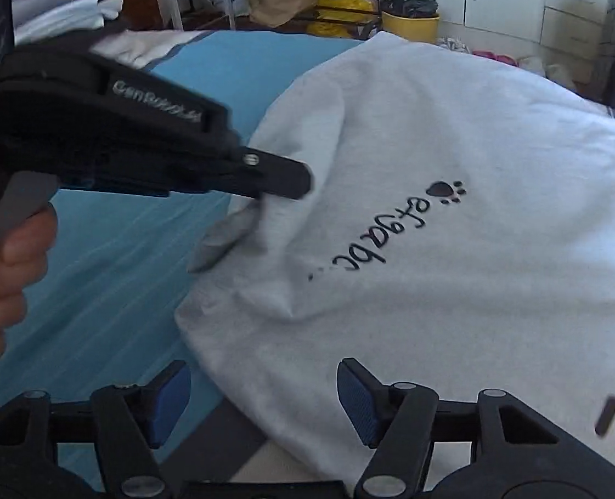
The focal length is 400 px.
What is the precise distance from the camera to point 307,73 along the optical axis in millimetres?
442

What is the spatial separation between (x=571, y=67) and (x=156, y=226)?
6.238 feet

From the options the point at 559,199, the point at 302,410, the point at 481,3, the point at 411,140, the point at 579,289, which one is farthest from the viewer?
the point at 481,3

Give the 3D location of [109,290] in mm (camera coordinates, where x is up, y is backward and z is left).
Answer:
(-27, -257, 136)

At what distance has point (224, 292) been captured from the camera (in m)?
0.236

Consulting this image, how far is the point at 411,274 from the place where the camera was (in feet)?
0.783

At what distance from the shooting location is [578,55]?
135.6cm

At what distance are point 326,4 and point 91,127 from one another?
1836mm

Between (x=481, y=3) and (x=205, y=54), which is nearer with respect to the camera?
(x=205, y=54)

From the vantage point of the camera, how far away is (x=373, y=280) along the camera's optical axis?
236 mm

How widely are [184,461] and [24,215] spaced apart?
13.9cm

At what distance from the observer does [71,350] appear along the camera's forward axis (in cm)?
22.4

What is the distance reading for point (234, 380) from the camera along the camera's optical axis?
20.0 centimetres

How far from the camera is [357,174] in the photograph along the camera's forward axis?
310 mm

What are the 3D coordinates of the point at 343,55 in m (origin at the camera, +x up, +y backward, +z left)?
(0.250, -0.485, -0.051)

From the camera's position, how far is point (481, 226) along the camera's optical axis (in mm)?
265

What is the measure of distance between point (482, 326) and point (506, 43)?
177.7cm

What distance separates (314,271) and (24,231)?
6.24 inches

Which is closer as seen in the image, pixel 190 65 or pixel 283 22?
pixel 190 65

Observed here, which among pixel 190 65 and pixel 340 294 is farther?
pixel 190 65

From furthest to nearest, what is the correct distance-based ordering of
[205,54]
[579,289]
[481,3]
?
[481,3] → [205,54] → [579,289]

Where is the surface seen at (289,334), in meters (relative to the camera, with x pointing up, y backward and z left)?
(-0.046, -0.216, 0.009)

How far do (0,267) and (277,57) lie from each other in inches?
19.51
